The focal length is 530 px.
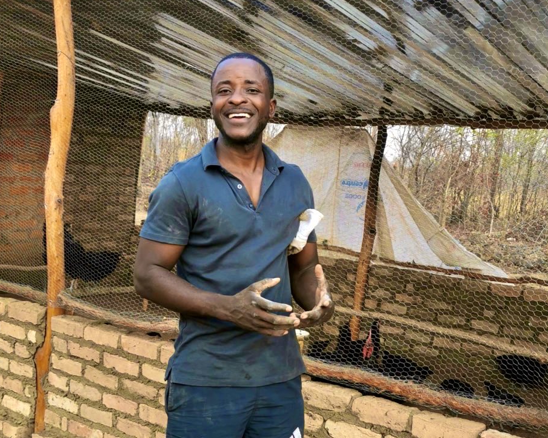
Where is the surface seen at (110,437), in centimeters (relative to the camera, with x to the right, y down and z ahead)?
(-98, 130, 317)

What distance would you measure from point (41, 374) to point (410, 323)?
98.9 inches

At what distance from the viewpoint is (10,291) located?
367 cm

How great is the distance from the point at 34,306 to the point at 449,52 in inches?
120

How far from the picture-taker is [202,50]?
3762 millimetres

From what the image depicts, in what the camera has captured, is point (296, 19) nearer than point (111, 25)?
Yes

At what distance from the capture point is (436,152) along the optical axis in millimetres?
9861

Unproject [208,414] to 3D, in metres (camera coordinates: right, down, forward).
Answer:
(-0.18, 0.53, 1.46)

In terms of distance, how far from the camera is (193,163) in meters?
1.53

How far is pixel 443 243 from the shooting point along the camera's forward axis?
5707 millimetres

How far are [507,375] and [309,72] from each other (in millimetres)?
3279

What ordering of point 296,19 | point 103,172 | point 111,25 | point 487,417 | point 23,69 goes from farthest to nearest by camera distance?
point 103,172 > point 23,69 > point 111,25 > point 296,19 > point 487,417

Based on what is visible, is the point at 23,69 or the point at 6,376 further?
the point at 23,69

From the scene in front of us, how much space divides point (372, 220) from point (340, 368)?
9.75 feet

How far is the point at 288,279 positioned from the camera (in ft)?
5.34

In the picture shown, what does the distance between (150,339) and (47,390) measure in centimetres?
93

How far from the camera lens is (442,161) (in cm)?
985

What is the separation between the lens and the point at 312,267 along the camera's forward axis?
176 centimetres

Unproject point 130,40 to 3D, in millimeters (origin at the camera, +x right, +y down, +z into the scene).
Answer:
(-1025, -1278, 3804)

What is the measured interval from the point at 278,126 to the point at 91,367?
555 cm

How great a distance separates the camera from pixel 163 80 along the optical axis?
472 cm

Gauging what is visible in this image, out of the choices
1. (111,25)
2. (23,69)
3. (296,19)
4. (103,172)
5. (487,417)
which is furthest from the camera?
(103,172)

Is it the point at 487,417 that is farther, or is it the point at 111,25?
the point at 111,25
